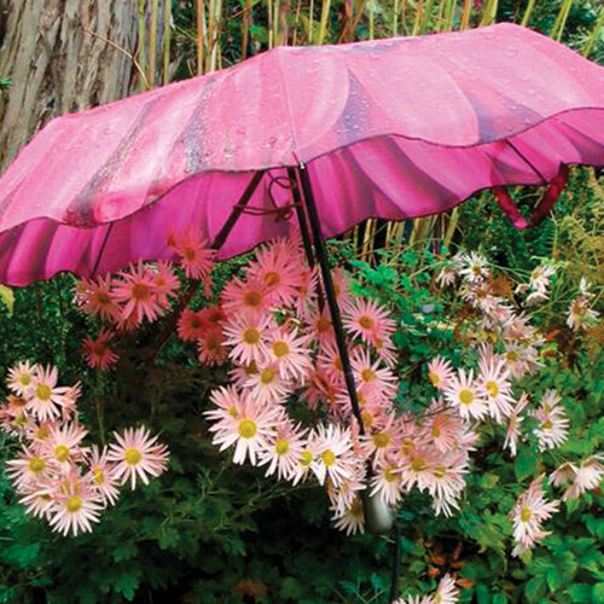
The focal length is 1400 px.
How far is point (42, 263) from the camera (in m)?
1.482
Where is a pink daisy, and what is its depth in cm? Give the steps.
Pixel: (247, 429)
Edge pixels: (220, 449), (278, 407)
Size in the image = sqrt((278 - 220)^2 + (449 - 407)^2) = 72 px
Real size ≈ 6.6 cm
Depth = focal length * real size / size in the image = 1400 * 6.6 / 72 = 128.3 cm
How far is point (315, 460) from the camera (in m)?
1.308
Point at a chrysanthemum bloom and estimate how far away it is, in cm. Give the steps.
Pixel: (530, 516)
Edge pixels: (520, 555), (542, 476)
Size in the image = sqrt((542 - 520)^2 + (555 - 476)^2) = 82 px
Real size ≈ 8.7 cm
Depth = focal length * real size / size in the image = 1400 * 8.7 / 82 = 148.5 cm
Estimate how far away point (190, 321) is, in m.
1.425
